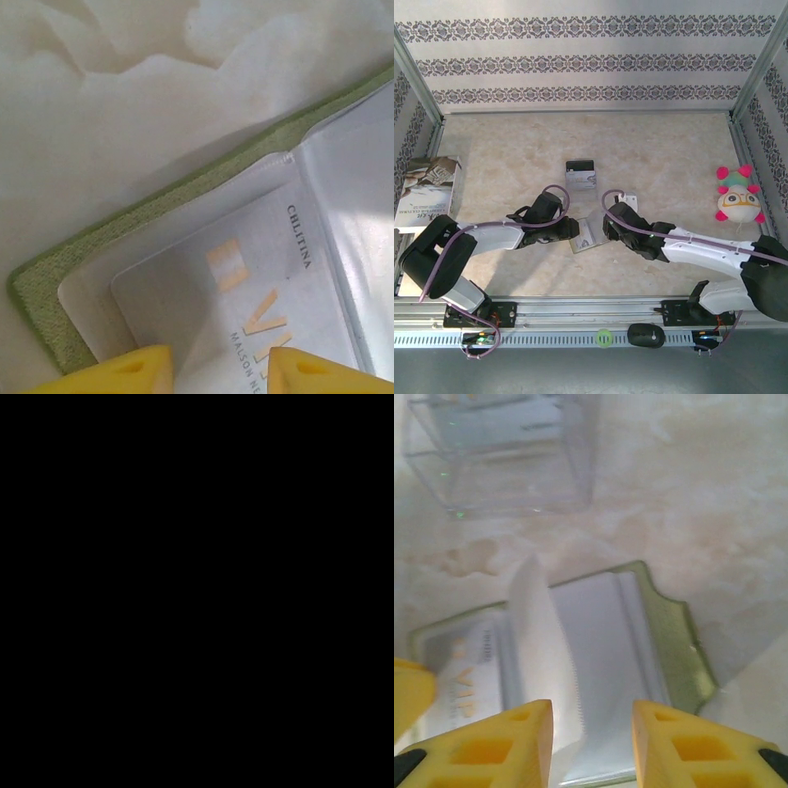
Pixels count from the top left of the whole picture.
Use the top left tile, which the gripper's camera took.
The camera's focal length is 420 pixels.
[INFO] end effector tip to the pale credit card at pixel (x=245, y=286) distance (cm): 2.1
